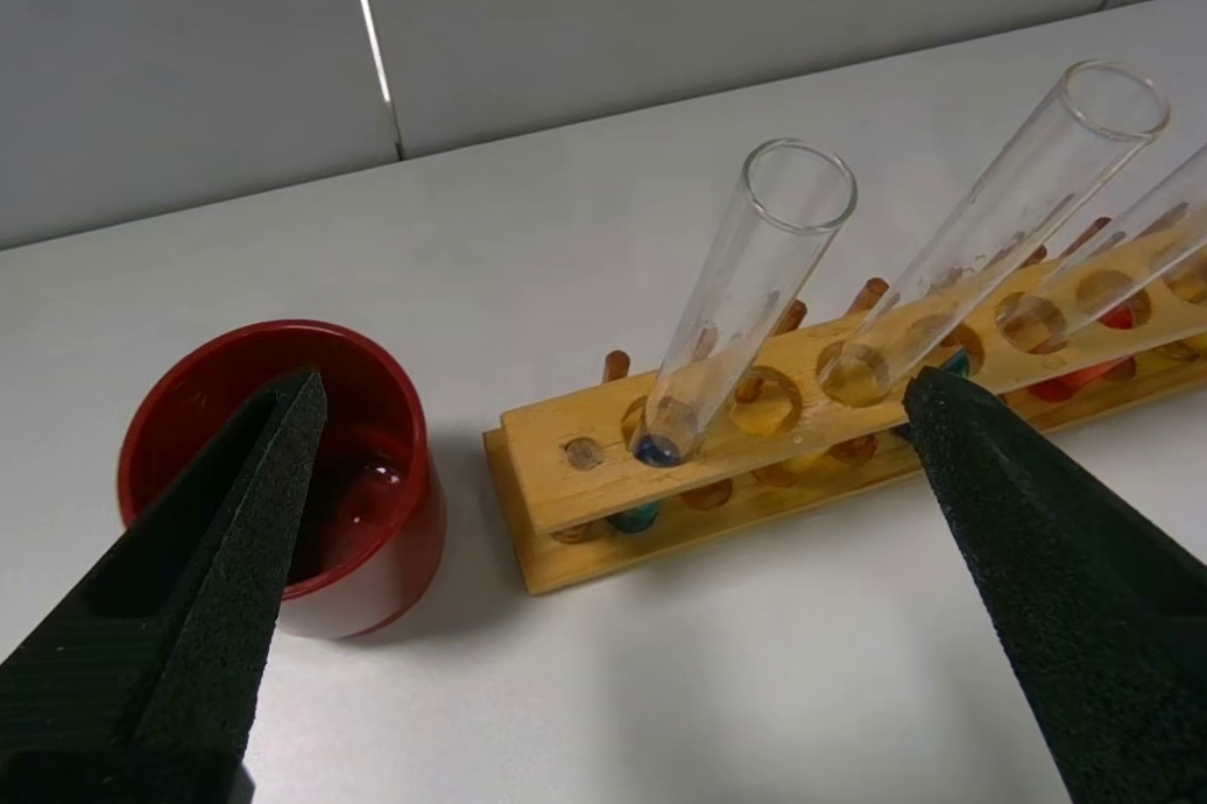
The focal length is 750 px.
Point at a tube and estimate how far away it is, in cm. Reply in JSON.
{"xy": [1102, 114], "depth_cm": 13.1}
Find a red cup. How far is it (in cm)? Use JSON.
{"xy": [352, 561], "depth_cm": 19.0}
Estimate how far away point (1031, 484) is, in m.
0.093
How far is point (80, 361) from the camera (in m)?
0.317
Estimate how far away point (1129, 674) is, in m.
0.075
